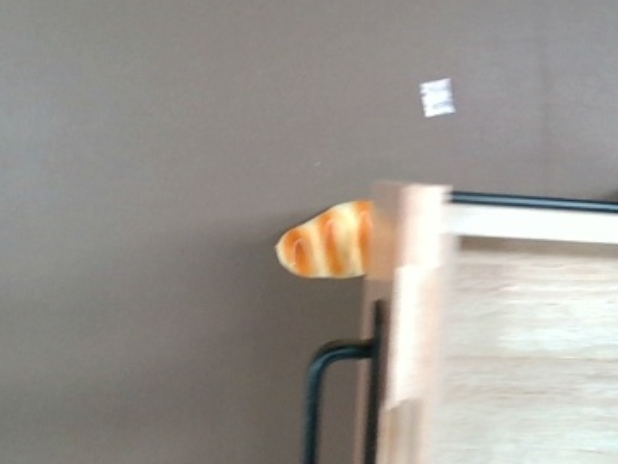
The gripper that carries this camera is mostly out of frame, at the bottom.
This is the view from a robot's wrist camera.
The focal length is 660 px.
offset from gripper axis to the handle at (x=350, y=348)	0.5 centimetres to the right, 2.2 centimetres down
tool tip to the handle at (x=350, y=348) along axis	14.1 centimetres
